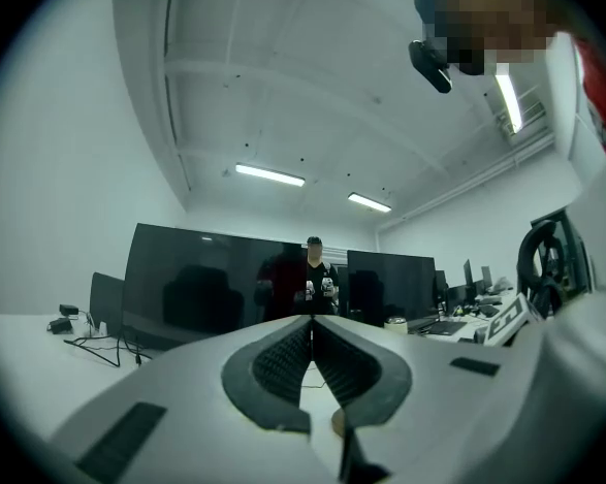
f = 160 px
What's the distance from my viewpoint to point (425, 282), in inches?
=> Depth: 27.0 inches.
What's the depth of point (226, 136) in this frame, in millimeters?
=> 2354 millimeters or so.
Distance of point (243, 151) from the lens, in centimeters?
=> Depth: 268.0 centimeters.
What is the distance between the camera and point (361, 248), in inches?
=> 167.6 inches.
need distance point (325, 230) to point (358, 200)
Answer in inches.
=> Close to 51.2 inches.
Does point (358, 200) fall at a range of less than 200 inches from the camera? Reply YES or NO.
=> YES
